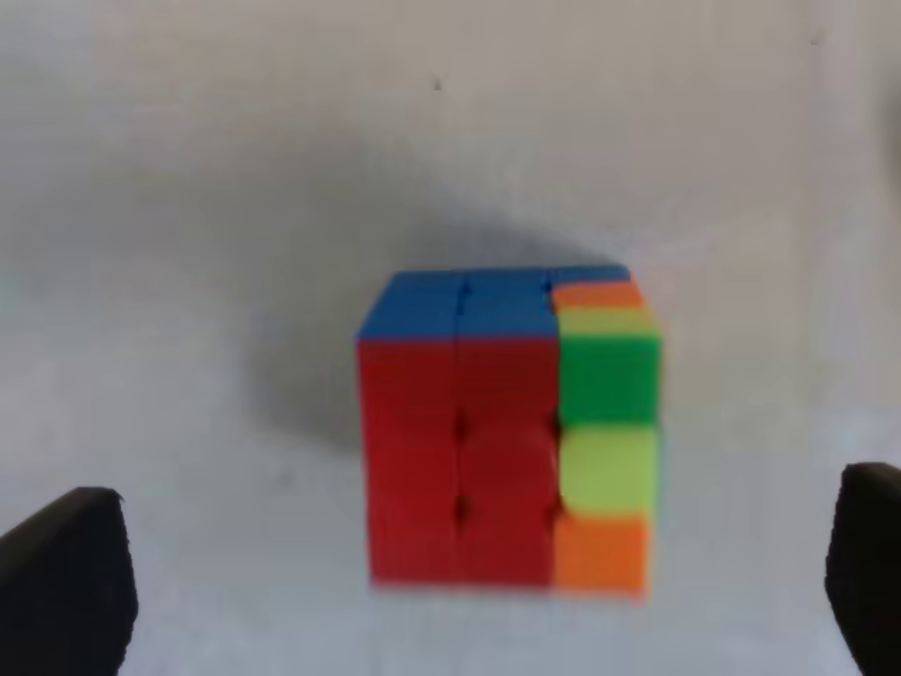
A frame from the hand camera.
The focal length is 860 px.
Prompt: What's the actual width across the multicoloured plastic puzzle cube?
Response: 5 cm

